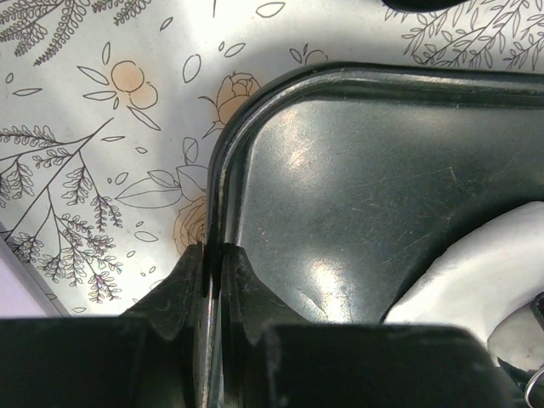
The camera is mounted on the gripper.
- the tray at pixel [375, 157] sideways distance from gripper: 62 millimeters right
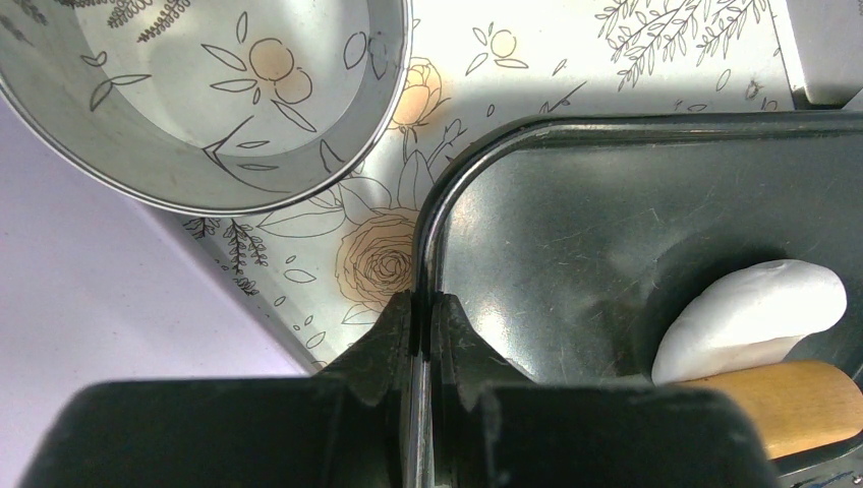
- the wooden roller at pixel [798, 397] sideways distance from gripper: 166 millimeters right
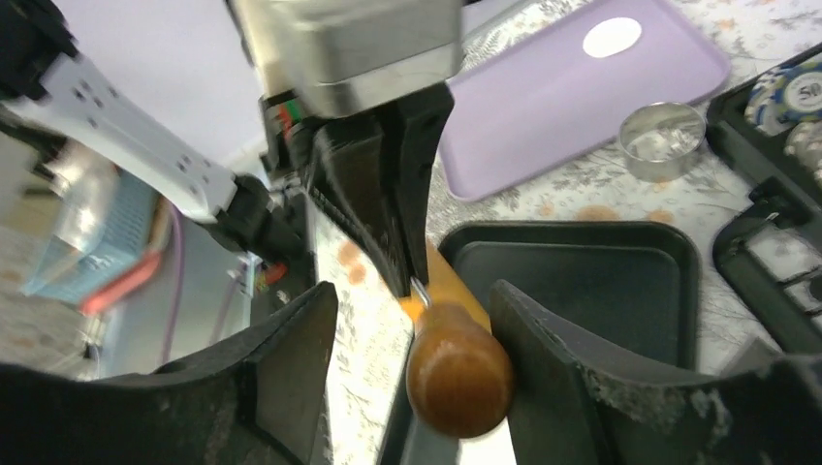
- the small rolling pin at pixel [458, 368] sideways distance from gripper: 11 millimeters right
